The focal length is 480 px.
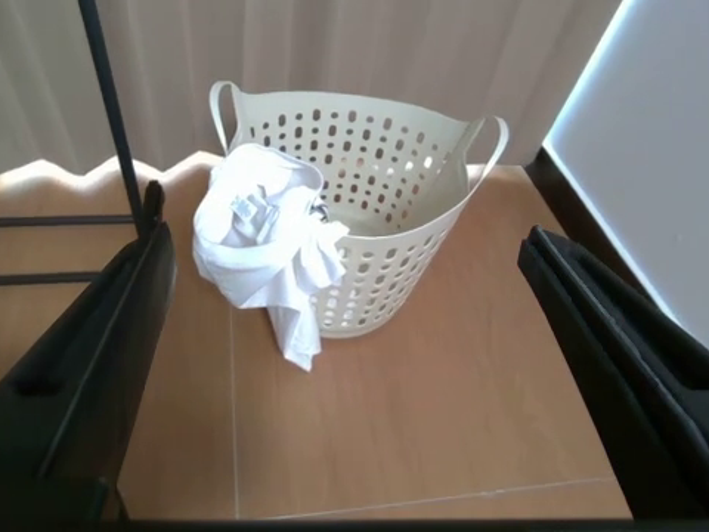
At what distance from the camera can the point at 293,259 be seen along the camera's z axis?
0.636 metres

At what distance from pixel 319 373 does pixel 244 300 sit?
0.264 m

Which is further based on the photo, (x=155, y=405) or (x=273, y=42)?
(x=273, y=42)

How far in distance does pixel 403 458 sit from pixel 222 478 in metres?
0.294

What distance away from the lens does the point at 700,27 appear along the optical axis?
89.8cm

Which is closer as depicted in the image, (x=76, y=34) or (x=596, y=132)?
(x=76, y=34)

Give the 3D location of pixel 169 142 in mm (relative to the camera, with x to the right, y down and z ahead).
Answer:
(-431, -287, 1073)

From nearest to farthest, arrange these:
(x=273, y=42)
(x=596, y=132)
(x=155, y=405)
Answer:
(x=155, y=405) → (x=273, y=42) → (x=596, y=132)

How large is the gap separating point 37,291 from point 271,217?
1.880 feet

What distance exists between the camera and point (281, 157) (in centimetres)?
67.9

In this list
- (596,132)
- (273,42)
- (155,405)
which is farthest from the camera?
(596,132)

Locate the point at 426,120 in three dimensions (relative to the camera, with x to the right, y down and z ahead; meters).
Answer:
(0.131, -0.270, 0.897)

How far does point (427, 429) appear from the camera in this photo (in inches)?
32.80

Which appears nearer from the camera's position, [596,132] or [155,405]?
[155,405]

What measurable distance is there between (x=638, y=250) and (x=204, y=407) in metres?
0.935

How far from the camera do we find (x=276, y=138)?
35.08 inches

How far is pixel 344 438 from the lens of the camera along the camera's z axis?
0.796m

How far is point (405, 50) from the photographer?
1028 mm

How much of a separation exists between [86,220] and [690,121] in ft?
4.011

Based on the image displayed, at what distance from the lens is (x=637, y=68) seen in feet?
3.390

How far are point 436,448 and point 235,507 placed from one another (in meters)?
0.340

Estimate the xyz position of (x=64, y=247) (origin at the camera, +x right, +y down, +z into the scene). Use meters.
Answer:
(-0.612, -0.039, 0.953)

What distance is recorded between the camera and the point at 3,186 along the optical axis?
1.041 metres
